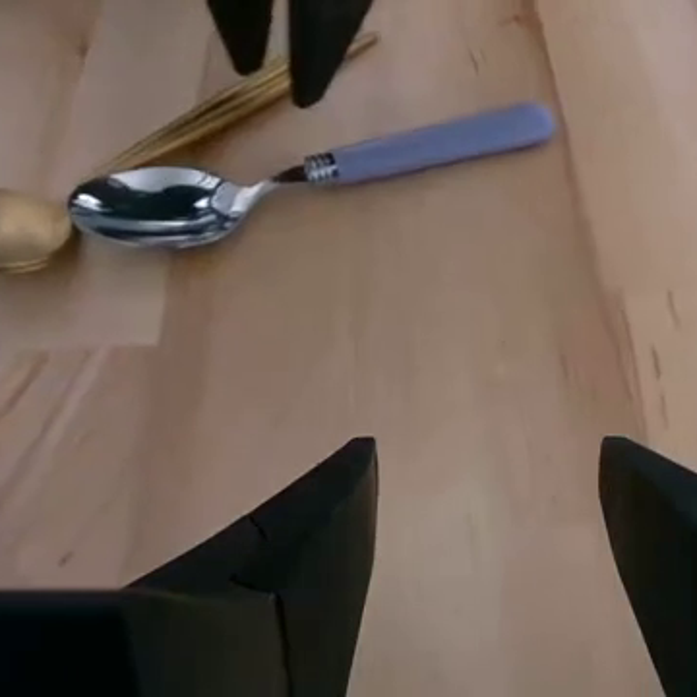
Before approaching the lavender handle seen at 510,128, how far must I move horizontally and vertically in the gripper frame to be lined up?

1.5 cm to the right and 5.2 cm up

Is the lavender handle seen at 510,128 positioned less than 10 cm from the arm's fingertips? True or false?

false

